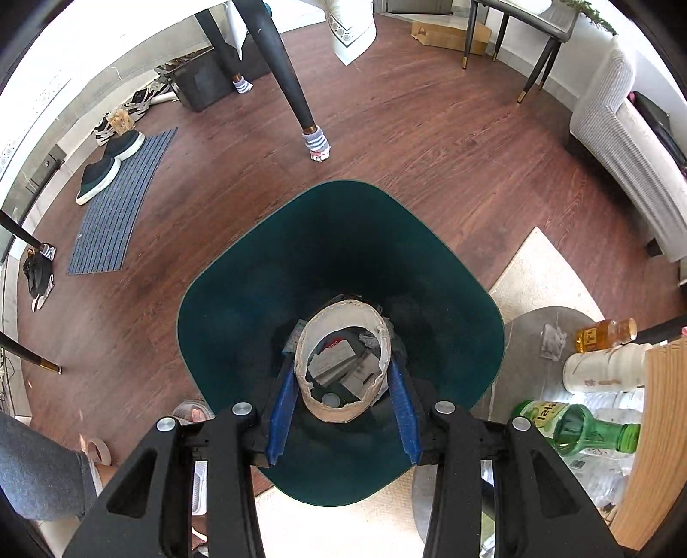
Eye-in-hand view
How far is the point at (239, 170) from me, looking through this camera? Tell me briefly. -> The point at (239, 170) sits 58.7cm from the camera.
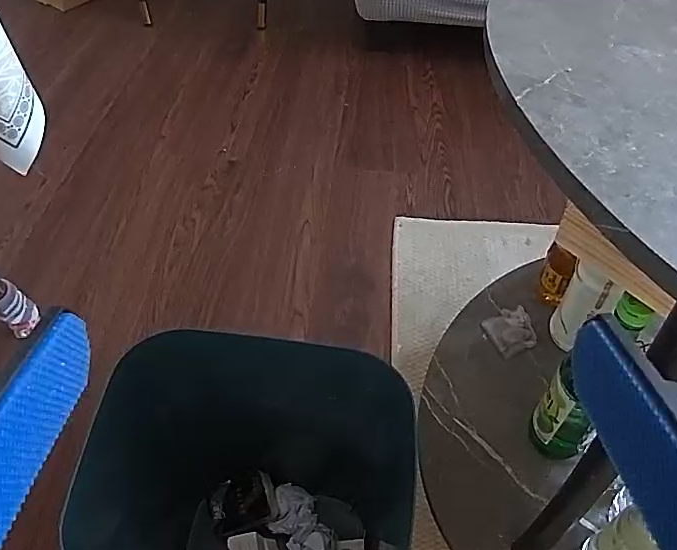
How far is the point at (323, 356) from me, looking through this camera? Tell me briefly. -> The point at (323, 356) sits 45.5cm from the camera.
